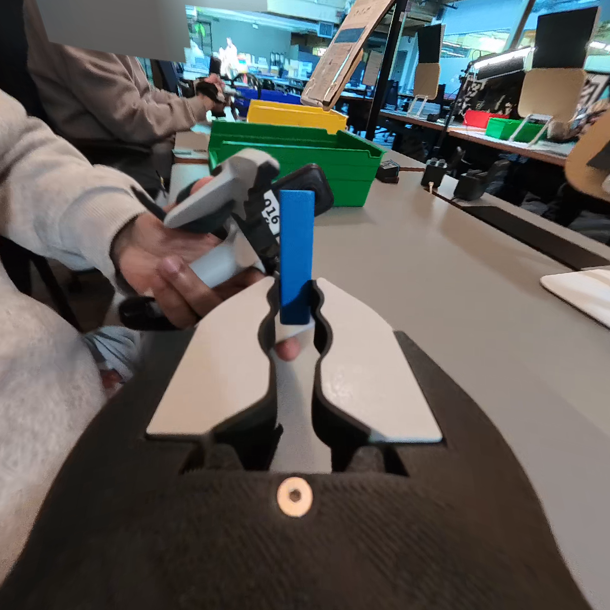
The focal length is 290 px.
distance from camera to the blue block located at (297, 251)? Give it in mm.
127 mm
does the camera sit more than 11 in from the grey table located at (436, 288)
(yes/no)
yes
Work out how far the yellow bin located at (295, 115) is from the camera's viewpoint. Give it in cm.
80.9 cm
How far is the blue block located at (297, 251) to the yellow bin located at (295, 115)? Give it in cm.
85.8 cm
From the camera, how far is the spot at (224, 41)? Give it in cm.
481.1 cm
